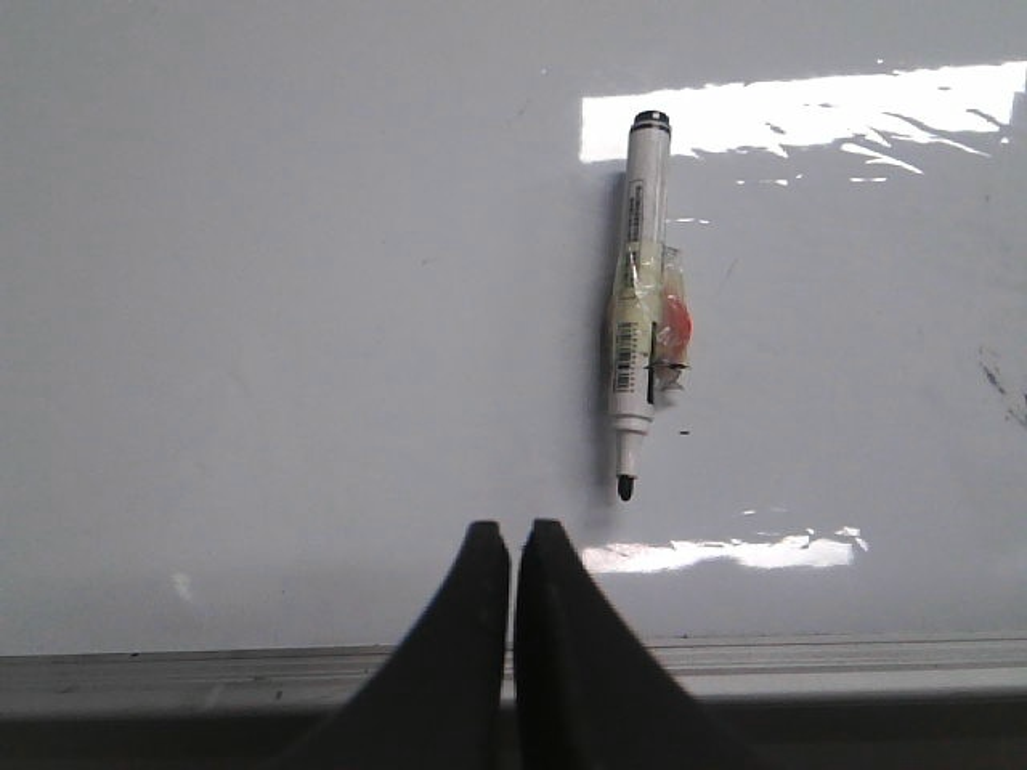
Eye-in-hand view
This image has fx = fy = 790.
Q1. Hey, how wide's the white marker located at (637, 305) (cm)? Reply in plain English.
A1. To fit around the white marker located at (637, 305), the fingers should spread 1.6 cm.

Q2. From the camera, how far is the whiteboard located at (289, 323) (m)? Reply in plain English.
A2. In this image, the depth of the whiteboard located at (289, 323) is roughly 0.282 m.

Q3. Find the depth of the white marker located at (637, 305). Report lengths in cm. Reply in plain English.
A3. From the lens, the white marker located at (637, 305) is about 26.1 cm away.

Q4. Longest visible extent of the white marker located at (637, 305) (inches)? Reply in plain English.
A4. End to end, the white marker located at (637, 305) spans about 5.3 in.

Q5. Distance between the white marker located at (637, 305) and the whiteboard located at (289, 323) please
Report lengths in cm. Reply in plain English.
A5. The real-world distance between the white marker located at (637, 305) and the whiteboard located at (289, 323) is approximately 12.3 cm.

